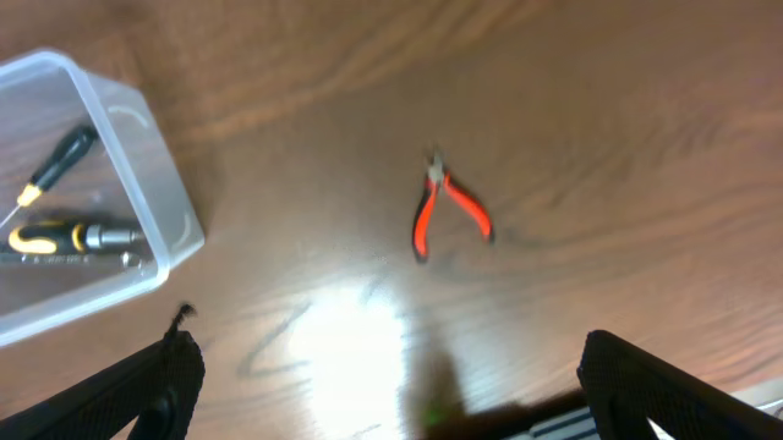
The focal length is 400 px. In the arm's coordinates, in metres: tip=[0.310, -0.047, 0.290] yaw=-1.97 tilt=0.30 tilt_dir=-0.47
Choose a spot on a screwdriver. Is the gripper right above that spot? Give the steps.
Screwdriver: pixel (47, 237)
Spot straight below the gripper: (383, 215)
Gap right in the picture ≈ -0.304 m
Gap up in the picture ≈ -0.015 m
Picture right, in the arm's axes = (cos(yaw), sin(yaw)) = (cos(-1.97), sin(-1.97)) = (-0.389, -0.921)
Picture up, in the arm's axes = (-sin(yaw), cos(yaw)) = (0.921, -0.389)
Move = gap right * picture right + gap up * picture up = -0.304 * (-0.389, -0.921) + (-0.015) * (0.921, -0.389) = (0.104, 0.286) m
Target = tip + move = (0.310, -0.047) + (0.104, 0.286) = (0.414, 0.239) m
Length of the move = sqrt(0.104^2 + 0.286^2) = 0.304 m
Lined up (within 0.02 m)? 0.304 >= 0.02, so no
